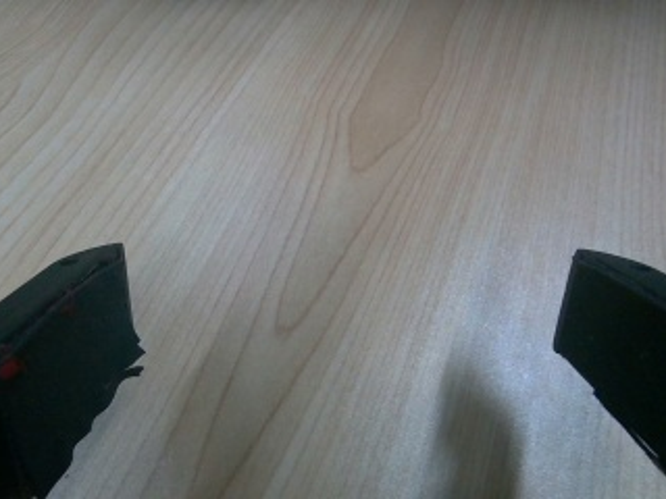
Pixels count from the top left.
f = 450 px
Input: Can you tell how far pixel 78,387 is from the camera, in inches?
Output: Roughly 3in.
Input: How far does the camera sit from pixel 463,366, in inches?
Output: Roughly 5in.
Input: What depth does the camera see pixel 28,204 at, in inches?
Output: Roughly 5in.
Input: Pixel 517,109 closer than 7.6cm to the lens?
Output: No.
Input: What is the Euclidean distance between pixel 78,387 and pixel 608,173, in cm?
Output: Roughly 16cm.
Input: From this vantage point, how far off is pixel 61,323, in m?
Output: Roughly 0.07m.
